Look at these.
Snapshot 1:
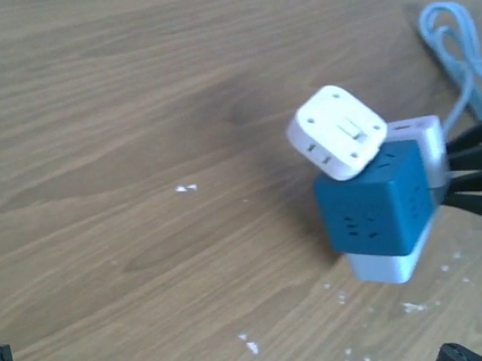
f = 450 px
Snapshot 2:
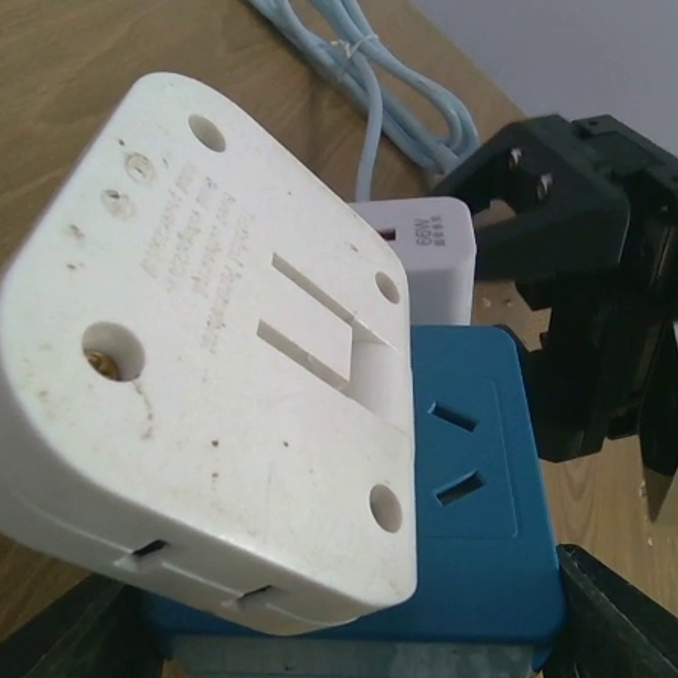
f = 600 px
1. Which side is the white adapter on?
left
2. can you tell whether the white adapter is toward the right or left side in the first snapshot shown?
right
